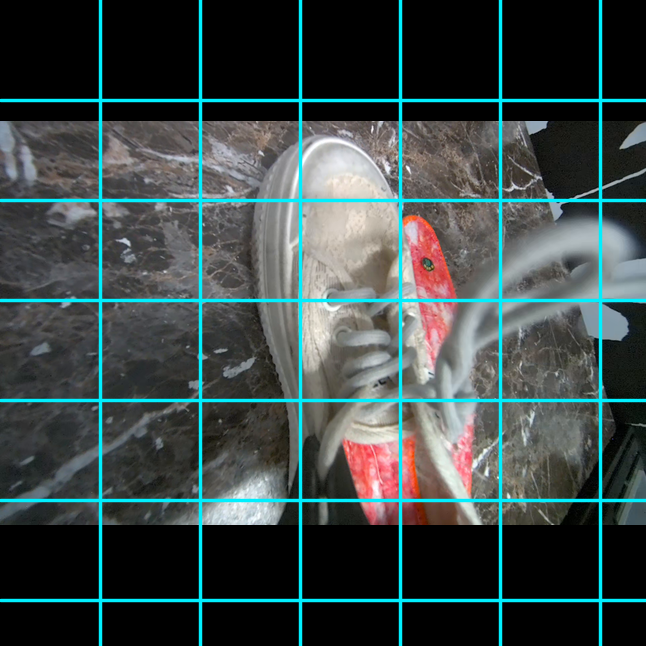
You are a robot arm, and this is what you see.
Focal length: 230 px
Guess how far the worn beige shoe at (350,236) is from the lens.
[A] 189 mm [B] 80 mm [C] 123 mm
[C]
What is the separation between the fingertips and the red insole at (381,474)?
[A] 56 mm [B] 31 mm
[B]
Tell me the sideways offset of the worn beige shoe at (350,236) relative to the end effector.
Right: 18 mm.
